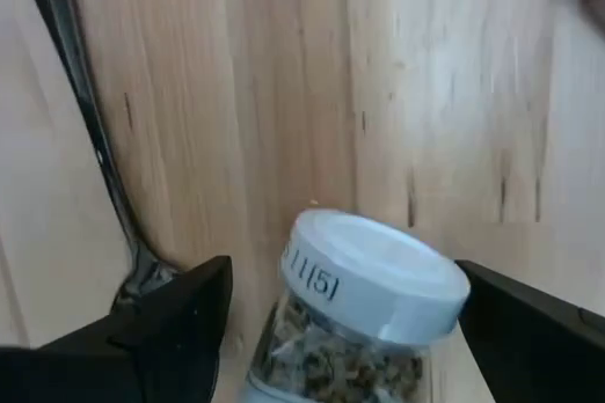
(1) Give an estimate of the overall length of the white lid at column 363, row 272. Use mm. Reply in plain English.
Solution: About 42 millimetres, I think.
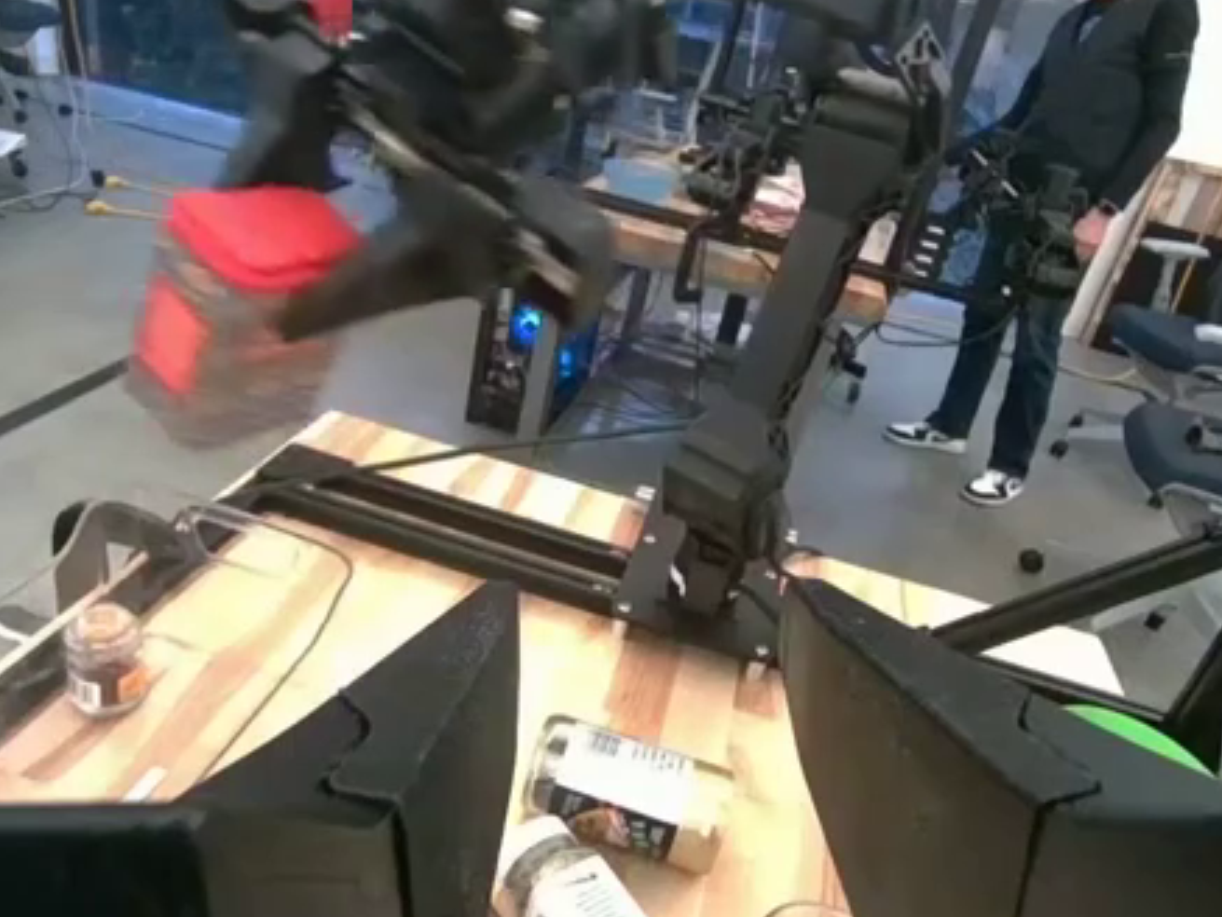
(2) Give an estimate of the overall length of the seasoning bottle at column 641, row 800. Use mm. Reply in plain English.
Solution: About 111 millimetres, I think.
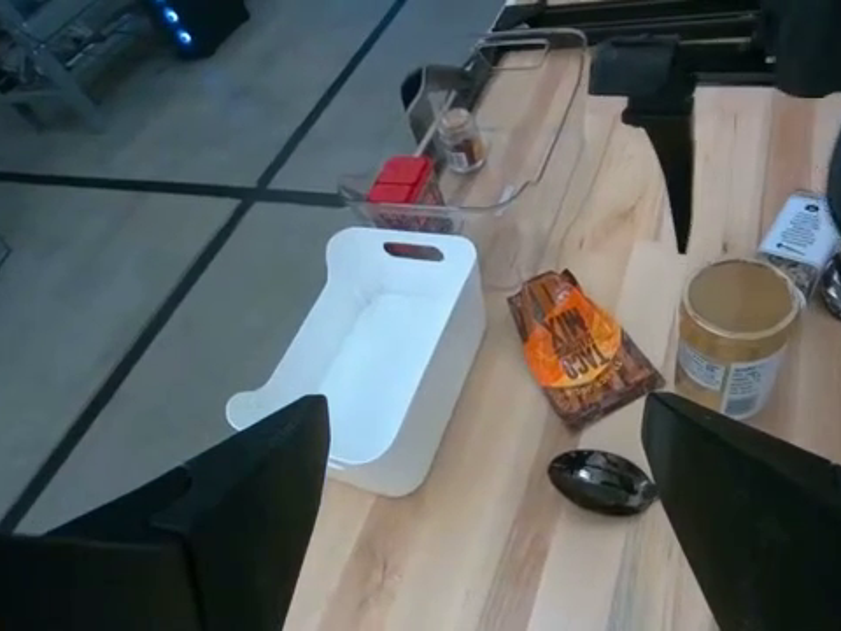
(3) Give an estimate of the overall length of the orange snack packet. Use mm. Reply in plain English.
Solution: About 118 millimetres, I think.
